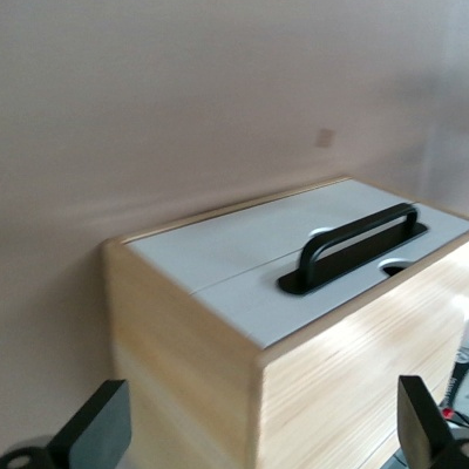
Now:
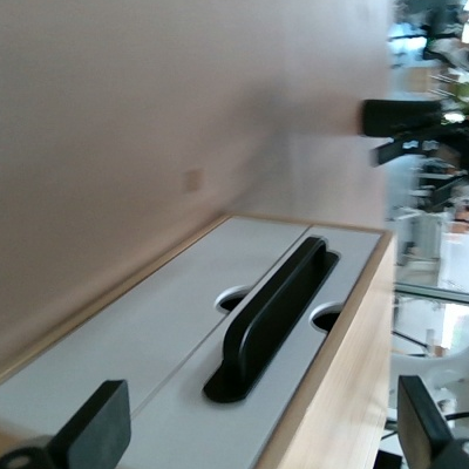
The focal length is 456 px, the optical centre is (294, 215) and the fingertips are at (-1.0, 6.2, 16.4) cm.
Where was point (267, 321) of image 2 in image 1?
[343, 254]
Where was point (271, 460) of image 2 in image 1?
[304, 334]
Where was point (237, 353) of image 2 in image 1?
[308, 262]
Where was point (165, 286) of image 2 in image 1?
[278, 212]
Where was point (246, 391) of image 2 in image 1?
[307, 291]
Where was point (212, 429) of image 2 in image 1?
[274, 304]
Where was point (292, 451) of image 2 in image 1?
[324, 338]
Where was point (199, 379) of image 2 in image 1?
[277, 274]
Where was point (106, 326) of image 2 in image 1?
[225, 224]
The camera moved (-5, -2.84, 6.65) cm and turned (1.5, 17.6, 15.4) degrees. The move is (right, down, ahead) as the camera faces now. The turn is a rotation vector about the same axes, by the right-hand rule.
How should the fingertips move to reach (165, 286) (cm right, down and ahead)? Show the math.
Match in image 1: (278, 212)
Lens distortion: small
Without the rotation = (278, 212) rotated by (-1.5, -17.6, -15.4) degrees = (135, 248)
Parallax in y = 248 − 286 = -38 px
Pixels from centre = 248 − 215 = 33 px
Depth = (focal length × move down − pixels from centre × move ahead) / parallax = (456 × (-2.84) − 33 × 6.65) / (-38) = (-1295.04 − 219.45) / (-38) = -1514.49 / (-38) = 39.9 cm
Right of the camera = (x − centre x) × depth / focal length = (165 − 294) × 39.9 / 456 = -11.3 cm
Down from the camera = (y − centre y) × depth / focal length = (286 − 215) × 39.9 / 456 = 6.2 cm
From the fingertips = (right, down, depth) − fingertips = (-11.3, 6.2, 39.9) − (-1.0, 6.2, 16.4) = (-10.3, 0.0, 23.5) cm
Would closing now pinch that exact spot? no
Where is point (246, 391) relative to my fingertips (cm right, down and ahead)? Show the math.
Match in image 1: (307, 291)
Lens distortion: small
Without the rotation = (307, 291) rotated by (-1.5, -17.6, -15.4) degrees = (188, 319)
Parallax in y = 319 − 391 = -72 px
Pixels from centre = 319 − 215 = 104 px
Depth = (focal length × move down − pixels from centre × move ahead) / parallax = (456 × (-2.84) − 104 × 6.65) / (-72) = (-1295.04 − 691.6) / (-72) = -1986.64 / (-72) = 27.6 cm
Right of the camera = (x − centre x) × depth / focal length = (246 − 294) × 27.6 / 456 = -2.9 cm
Down from the camera = (y − centre y) × depth / focal length = (391 − 215) × 27.6 / 456 = 10.7 cm
From the fingertips = (right, down, depth) − fingertips = (-2.9, 10.7, 27.6) − (-1.0, 6.2, 16.4) = (-1.9, 4.5, 11.2) cm
Would closing now pinch that exact spot? no
